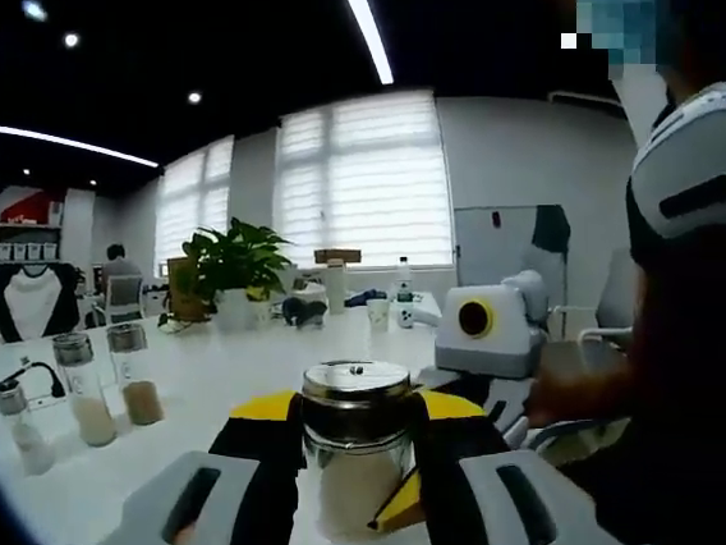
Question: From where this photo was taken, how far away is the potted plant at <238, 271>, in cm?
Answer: 79.0 centimetres.

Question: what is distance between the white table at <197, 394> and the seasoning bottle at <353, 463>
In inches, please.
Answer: 14.5 inches.

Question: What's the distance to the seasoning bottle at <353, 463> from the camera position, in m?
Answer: 0.084 metres.

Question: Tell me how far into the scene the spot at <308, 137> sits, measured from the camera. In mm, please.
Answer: 2522 millimetres.

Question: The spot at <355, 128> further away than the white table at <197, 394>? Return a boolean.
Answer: True

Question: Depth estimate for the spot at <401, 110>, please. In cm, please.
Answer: 226.9 centimetres.

